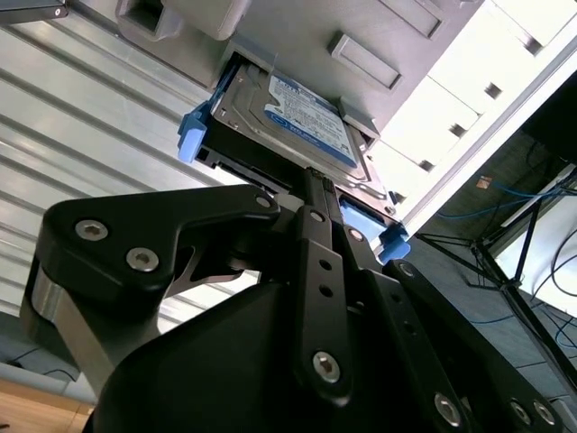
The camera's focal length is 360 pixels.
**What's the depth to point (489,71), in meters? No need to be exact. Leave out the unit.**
0.28

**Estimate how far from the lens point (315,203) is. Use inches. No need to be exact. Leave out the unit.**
5

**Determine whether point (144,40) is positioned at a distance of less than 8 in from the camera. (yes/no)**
no

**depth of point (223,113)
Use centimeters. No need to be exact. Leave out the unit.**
15

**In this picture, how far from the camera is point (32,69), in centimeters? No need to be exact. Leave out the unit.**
28

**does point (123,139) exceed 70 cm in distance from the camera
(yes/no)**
no

